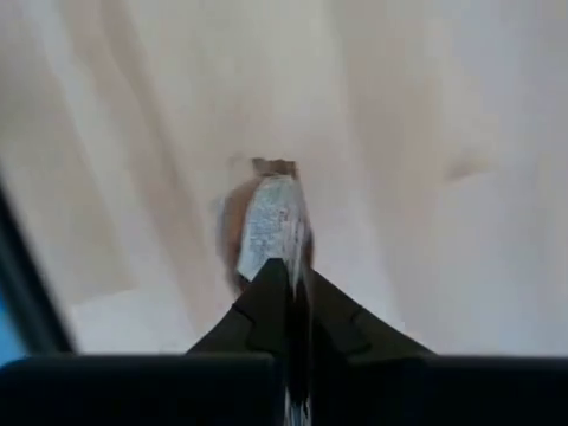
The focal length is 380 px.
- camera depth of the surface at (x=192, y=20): 0.187 meters
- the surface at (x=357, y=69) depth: 0.201 meters
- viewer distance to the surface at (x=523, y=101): 0.214 meters
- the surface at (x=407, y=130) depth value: 0.211 meters
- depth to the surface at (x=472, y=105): 0.212 meters
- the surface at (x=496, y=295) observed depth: 0.240 meters
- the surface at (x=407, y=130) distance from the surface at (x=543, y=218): 0.097 meters
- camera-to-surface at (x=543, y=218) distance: 0.231 meters
